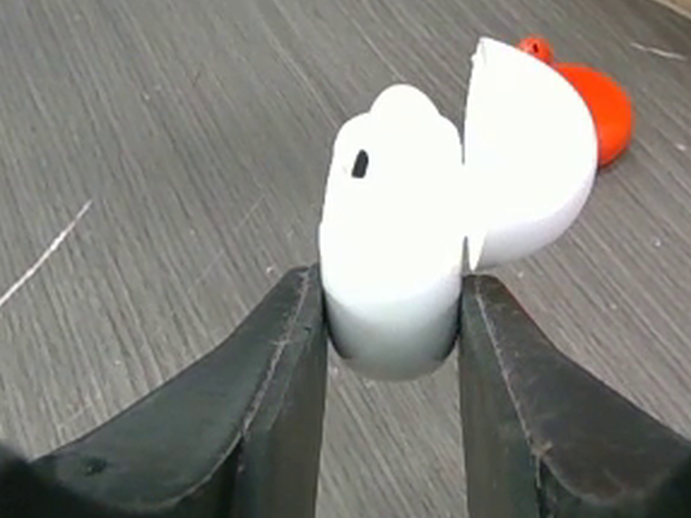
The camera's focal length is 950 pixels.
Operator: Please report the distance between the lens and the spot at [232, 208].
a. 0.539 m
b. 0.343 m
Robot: b.
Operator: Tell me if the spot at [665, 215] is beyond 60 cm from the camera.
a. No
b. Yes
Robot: a.
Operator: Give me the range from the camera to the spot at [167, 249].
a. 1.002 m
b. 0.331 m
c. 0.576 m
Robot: b.
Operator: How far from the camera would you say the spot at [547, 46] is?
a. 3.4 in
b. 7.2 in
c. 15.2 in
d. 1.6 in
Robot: c.
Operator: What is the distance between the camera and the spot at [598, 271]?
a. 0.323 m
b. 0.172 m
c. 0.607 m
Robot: a.
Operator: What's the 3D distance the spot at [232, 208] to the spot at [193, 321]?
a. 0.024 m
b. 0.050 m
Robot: b.
